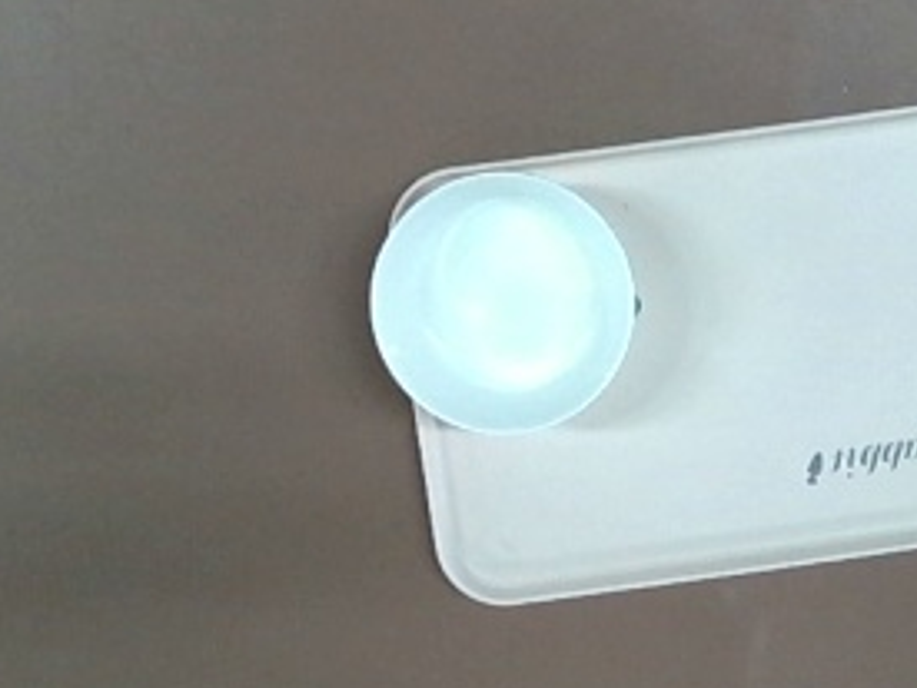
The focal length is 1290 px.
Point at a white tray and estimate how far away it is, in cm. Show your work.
Location: (822, 390)
Opposite edges: (694, 140), (749, 568)
Size in pixels = √((749 - 694)² + (568 - 140)²) = 432 px
True size ≈ 21.7 cm
Depth = focal length · true size / size in pixels = 1290 · 21.7 / 432 = 64.8 cm
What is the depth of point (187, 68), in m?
0.622
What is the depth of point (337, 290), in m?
0.635
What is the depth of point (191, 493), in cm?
64.4
